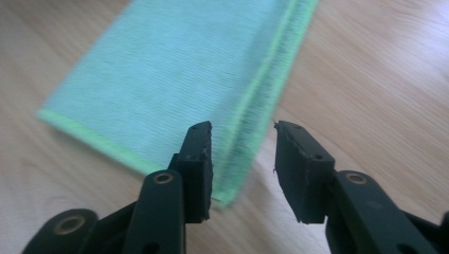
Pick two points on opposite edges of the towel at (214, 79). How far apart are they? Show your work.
Actual span ≈ 13.8 cm
Edges: (104, 32), (275, 106)
Span in pixels = sqrt((275 - 104)^2 + (106 - 32)^2) = 186 px
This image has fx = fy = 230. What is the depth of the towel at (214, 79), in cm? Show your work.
Depth = focal length * actual span / span in pixels = 230 * 13.8 / 186 = 17.1 cm
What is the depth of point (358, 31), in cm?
17.7
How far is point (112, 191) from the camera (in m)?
0.13
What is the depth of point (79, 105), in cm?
14.9
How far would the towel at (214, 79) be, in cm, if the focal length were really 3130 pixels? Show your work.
Depth = focal length * actual span / span in pixels = 3130 * 13.8 / 186 = 232.2 cm
